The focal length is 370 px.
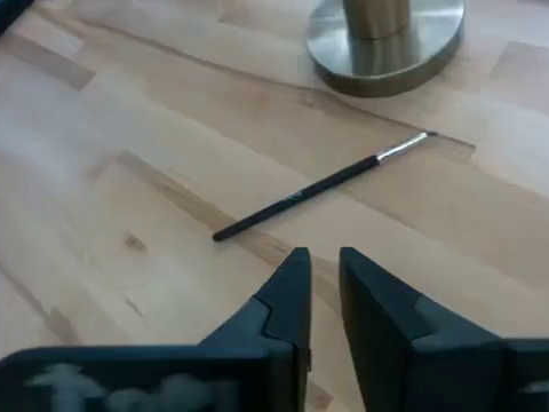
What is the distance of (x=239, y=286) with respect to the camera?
0.206m

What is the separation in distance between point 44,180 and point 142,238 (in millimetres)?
123

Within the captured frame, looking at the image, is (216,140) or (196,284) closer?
(196,284)

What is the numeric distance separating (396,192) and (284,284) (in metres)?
0.136

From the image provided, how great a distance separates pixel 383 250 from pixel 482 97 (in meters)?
0.105

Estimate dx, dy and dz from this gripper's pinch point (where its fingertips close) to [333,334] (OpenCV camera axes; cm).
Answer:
(1.2, 4.4, 7.0)

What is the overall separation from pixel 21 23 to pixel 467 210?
1.694 ft

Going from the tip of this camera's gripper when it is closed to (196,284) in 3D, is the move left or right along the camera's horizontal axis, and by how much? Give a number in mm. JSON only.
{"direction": "left", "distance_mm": 61}

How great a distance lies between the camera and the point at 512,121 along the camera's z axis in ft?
0.627

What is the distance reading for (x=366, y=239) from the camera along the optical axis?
19.3cm

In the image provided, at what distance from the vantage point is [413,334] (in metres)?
0.060

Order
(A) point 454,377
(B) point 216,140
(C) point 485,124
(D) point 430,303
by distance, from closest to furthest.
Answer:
(A) point 454,377
(D) point 430,303
(C) point 485,124
(B) point 216,140

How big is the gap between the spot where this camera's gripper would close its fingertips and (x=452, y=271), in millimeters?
93

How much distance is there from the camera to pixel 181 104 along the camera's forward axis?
0.287m

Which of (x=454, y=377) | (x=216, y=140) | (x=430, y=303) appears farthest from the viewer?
(x=216, y=140)

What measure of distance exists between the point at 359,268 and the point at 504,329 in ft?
0.361

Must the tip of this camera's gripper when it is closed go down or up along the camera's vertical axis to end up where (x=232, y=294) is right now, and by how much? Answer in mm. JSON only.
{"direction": "down", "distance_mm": 31}

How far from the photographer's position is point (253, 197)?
22.8 centimetres

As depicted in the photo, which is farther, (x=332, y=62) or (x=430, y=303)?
(x=332, y=62)

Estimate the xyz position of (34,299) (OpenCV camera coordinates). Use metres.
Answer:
(-0.158, 0.062, 0.254)

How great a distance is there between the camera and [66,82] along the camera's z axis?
1.165 ft

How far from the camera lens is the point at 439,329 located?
0.061 m

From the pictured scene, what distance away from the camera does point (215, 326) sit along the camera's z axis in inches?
7.92

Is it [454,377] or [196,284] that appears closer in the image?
[454,377]

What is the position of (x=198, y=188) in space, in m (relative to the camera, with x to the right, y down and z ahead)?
(-0.049, -0.012, 0.246)

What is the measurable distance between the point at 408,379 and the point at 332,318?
12.6cm

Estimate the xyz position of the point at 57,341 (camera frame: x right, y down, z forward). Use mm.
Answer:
(-132, 83, 233)
